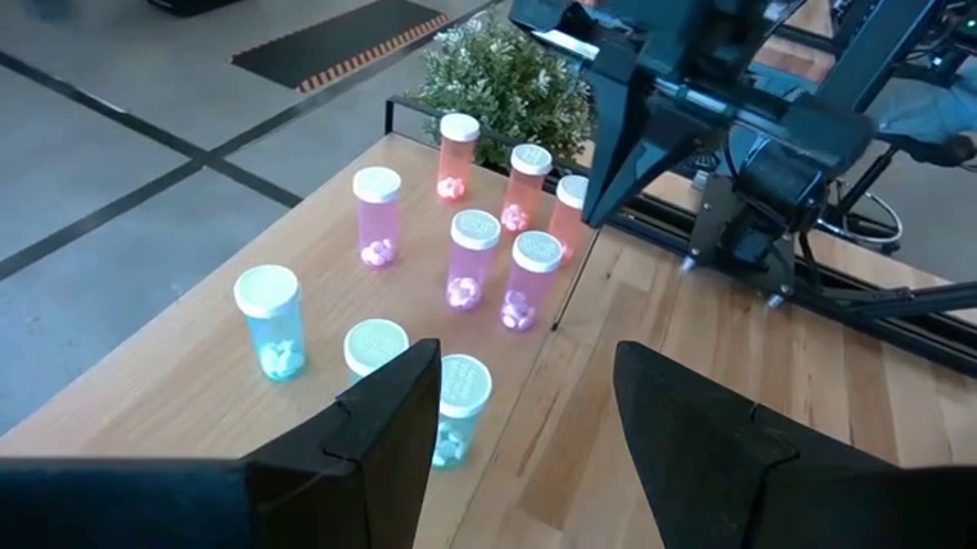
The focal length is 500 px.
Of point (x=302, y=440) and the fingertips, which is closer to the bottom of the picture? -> Point (x=302, y=440)
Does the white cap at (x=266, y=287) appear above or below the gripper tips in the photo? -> Above
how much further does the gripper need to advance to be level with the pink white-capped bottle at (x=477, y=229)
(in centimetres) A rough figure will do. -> 17 centimetres
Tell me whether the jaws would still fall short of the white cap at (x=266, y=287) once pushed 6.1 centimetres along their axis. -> Yes
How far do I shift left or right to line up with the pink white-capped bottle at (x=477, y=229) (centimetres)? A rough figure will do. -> Left 2 centimetres
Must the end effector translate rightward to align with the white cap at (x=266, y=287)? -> No
